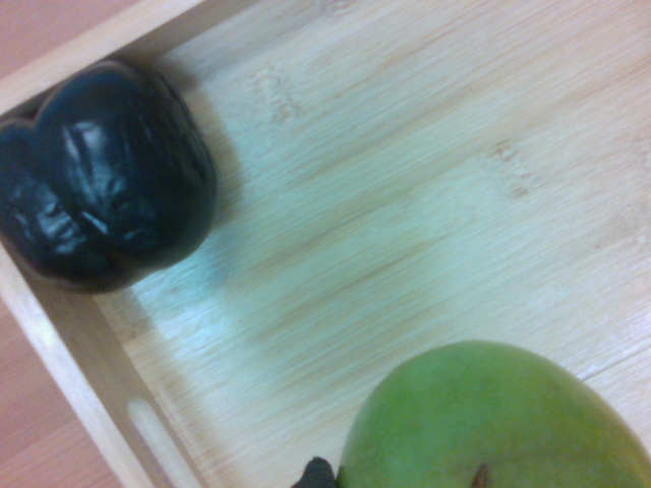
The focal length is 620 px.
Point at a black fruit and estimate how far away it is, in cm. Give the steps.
Position in the image: (103, 194)
Edge pixels: (50, 94), (149, 273)
Span in the image = √((149 − 50)² + (273 − 94)²) = 205 px
Real span ≈ 5.3 cm
Depth = focal length × real span ÷ span in the image = 620 × 5.3 ÷ 205 = 16.0 cm
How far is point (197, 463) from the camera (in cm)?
21.5
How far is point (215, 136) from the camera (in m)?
0.204
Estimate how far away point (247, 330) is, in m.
0.211
